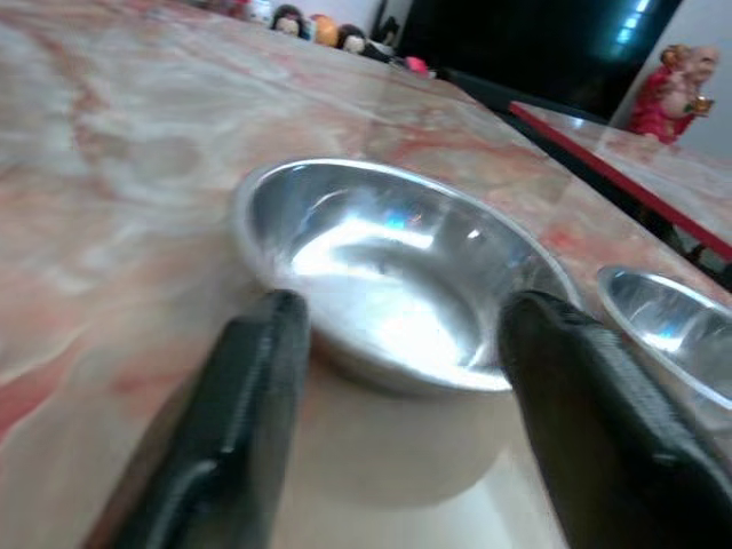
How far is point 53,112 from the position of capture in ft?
1.042

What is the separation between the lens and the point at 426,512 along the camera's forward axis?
0.163 m

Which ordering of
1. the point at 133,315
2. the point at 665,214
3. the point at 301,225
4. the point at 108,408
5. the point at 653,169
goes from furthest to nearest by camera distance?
the point at 653,169 > the point at 665,214 > the point at 301,225 > the point at 133,315 > the point at 108,408

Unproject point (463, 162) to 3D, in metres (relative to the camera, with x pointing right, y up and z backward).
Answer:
(0.103, 0.122, -0.519)

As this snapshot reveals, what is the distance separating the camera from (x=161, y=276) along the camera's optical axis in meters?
0.221

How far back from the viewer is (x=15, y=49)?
38.5 cm

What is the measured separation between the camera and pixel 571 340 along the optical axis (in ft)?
0.247

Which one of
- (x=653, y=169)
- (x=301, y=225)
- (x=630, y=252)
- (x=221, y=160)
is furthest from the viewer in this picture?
(x=653, y=169)

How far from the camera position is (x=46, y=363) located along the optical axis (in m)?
0.166

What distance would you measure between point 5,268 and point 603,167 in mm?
823

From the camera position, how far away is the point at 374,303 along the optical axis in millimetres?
248

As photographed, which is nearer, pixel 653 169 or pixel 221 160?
pixel 221 160

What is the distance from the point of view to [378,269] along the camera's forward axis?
272 mm

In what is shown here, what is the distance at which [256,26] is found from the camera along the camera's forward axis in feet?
2.538

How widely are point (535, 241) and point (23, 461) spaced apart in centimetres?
24.9

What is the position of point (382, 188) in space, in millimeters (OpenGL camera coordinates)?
(7, 51, -282)

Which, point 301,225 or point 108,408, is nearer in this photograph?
point 108,408

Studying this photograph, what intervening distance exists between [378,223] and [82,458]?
0.192 meters

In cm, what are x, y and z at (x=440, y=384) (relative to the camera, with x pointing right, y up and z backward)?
(2.4, -3.9, -16.2)

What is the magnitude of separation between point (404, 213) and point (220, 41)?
483mm

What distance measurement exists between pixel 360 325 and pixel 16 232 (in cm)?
16.7

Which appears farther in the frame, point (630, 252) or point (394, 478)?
point (630, 252)
